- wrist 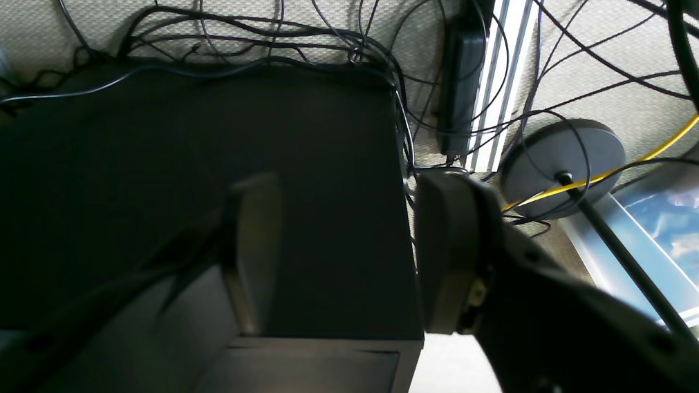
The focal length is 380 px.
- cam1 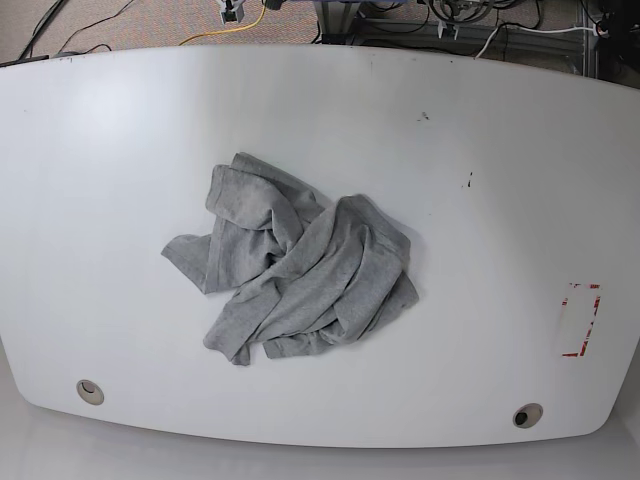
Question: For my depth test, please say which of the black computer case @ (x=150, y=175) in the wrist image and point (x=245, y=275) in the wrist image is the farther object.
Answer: The black computer case @ (x=150, y=175) in the wrist image is more distant.

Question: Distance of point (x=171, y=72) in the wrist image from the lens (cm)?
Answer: It's about 57.5 cm away.

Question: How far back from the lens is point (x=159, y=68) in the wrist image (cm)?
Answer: 57.5 cm from the camera.

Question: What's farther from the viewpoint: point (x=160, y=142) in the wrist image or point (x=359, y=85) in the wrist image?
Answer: Point (x=359, y=85) in the wrist image is deeper.

